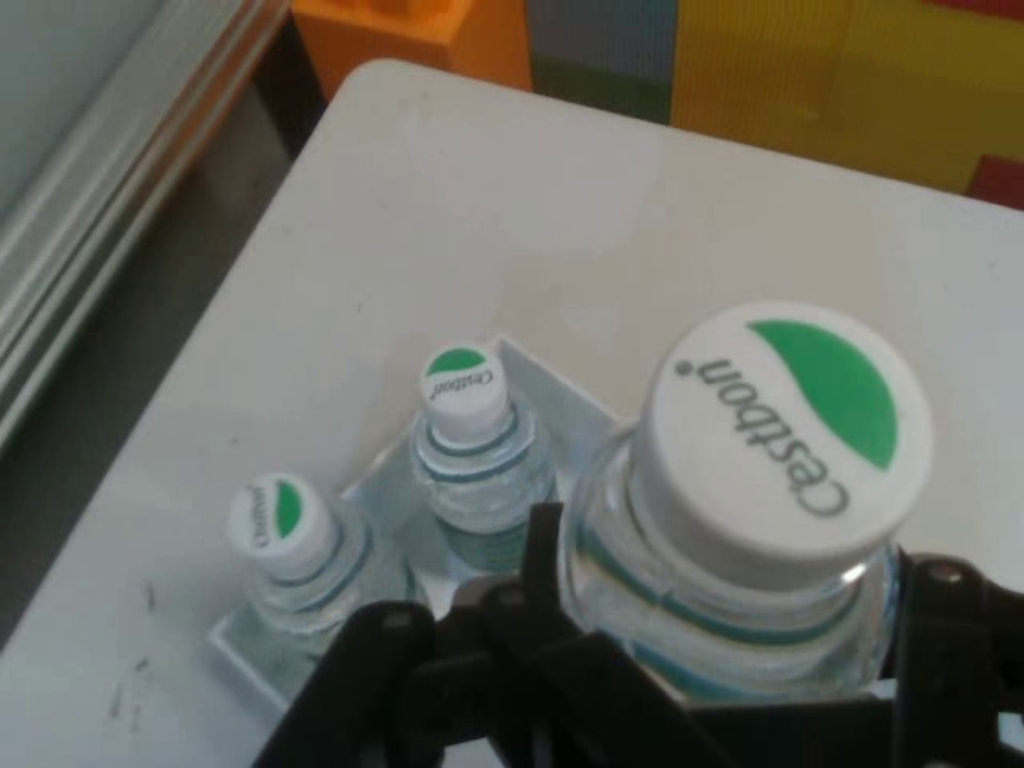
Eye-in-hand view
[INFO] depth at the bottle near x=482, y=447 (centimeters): 37.5
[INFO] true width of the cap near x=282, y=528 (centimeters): 3.2
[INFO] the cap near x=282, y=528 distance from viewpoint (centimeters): 34.0
